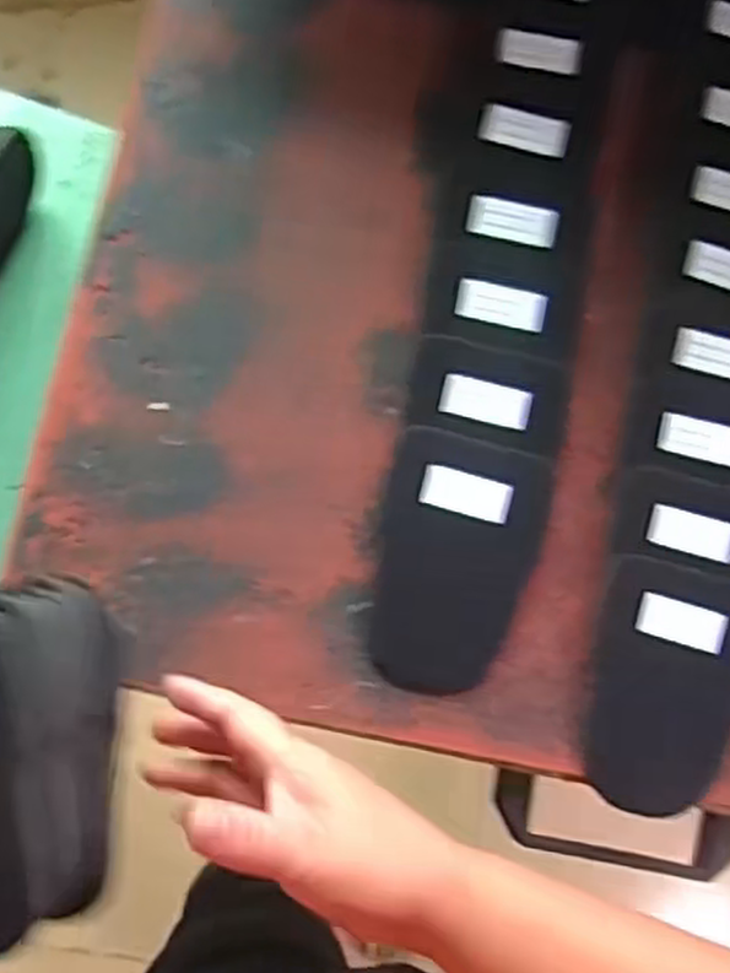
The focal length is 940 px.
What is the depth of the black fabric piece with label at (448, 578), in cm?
49.5
